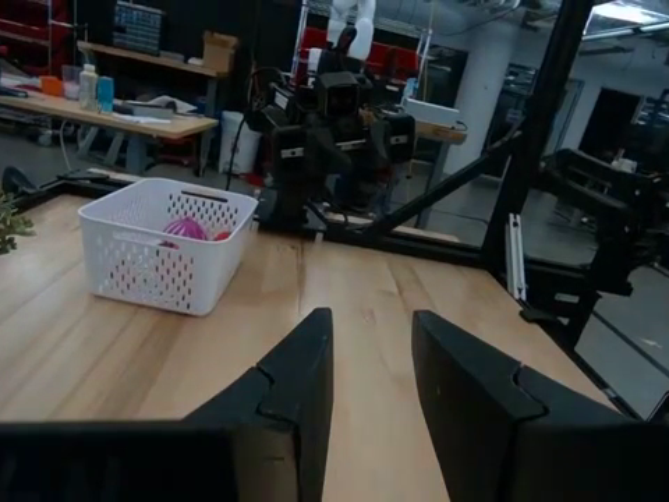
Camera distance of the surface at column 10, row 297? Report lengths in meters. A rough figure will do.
About 0.4 meters.

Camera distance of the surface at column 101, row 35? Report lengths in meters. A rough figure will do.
About 3.8 meters.

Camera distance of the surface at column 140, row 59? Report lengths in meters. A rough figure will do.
About 3.8 meters.

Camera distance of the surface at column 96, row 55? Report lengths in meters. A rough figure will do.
About 3.8 meters.

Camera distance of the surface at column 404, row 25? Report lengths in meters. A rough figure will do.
About 4.5 meters.

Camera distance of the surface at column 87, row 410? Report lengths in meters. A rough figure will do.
About 0.3 meters.

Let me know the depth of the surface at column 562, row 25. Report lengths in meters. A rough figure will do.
I'd say 0.7 meters.

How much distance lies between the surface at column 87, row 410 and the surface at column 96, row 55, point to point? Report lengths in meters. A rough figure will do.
Around 4.3 meters, point to point.

